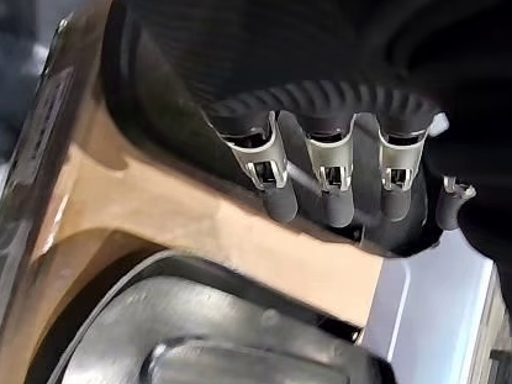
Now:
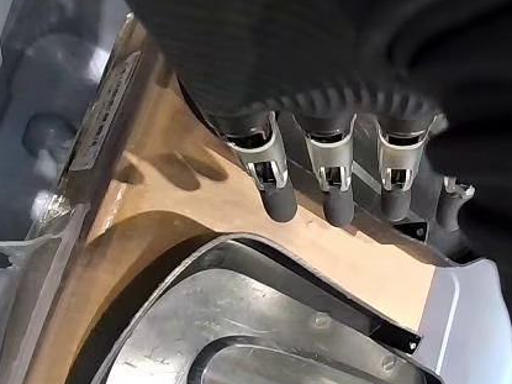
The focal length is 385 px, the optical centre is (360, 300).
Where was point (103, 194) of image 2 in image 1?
[43, 213]
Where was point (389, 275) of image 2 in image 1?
[334, 267]
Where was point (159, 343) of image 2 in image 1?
[109, 347]
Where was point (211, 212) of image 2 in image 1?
[151, 222]
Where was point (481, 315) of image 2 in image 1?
[429, 297]
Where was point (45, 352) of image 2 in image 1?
[2, 361]
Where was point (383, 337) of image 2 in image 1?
[329, 329]
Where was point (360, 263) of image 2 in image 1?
[305, 258]
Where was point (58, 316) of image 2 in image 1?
[11, 328]
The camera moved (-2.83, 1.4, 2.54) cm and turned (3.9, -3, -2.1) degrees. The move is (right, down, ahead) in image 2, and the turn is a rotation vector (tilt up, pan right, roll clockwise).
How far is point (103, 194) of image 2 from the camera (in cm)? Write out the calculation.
Same point in image 1: (43, 213)
Lens distortion: small
With the camera's turn undone = (43, 213) rotated by (-3.9, 3, 2.1) degrees = (82, 233)
Shift in y = 233 - 194 = 39 px
Pixels from centre = 233 - 300 = -67 px
Depth = (focal length × move down - pixels from centre × move ahead) / shift = (385 × 1.4 - (-67) × 2.54) / 39 = (539 - (-170.18)) / 39 = 709.18 / 39 = 18.2 cm
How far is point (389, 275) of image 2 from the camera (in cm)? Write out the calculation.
Same point in image 1: (334, 267)
Lens distortion: small
With the camera's turn undone = (334, 267) rotated by (-3.9, 3, 2.1) degrees = (355, 293)
Shift in x = 355 - 389 = -34 px
Pixels from centre = 355 - 360 = -5 px
Depth = (focal length × move right - pixels from centre × move ahead) / shift = (385 × (-2.83) - (-5) × 2.54) / (-34) = (-1089.55 - (-12.7)) / (-34) = -1076.85 / (-34) = 31.7 cm
